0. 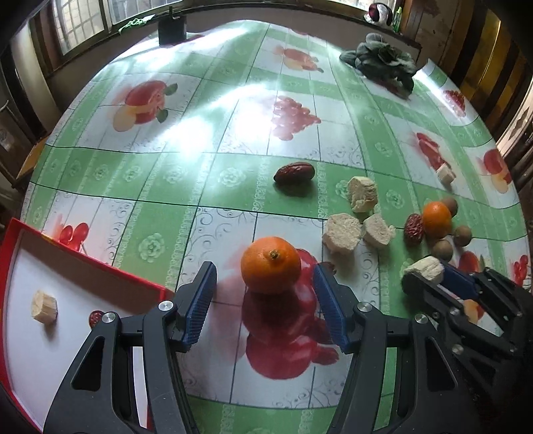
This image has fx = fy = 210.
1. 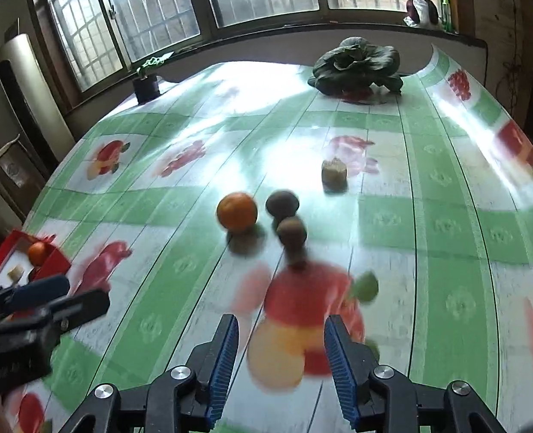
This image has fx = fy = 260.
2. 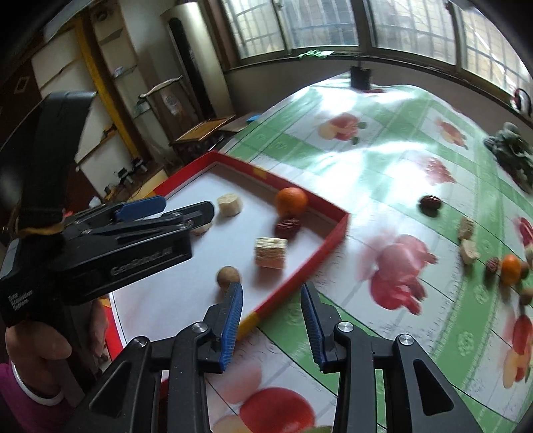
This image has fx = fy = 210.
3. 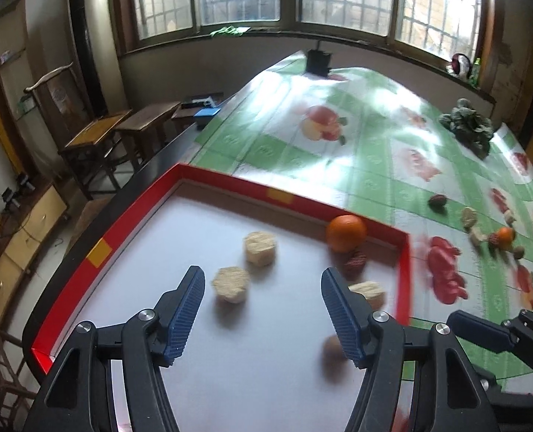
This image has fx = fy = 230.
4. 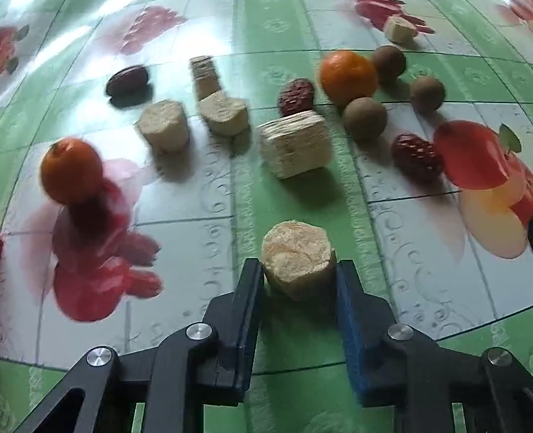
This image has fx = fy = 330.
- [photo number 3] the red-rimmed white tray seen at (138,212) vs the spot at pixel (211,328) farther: the red-rimmed white tray seen at (138,212)
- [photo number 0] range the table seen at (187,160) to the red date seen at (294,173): 9.9 cm
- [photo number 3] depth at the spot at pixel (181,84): 134.8 cm
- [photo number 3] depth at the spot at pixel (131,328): 6.3 cm
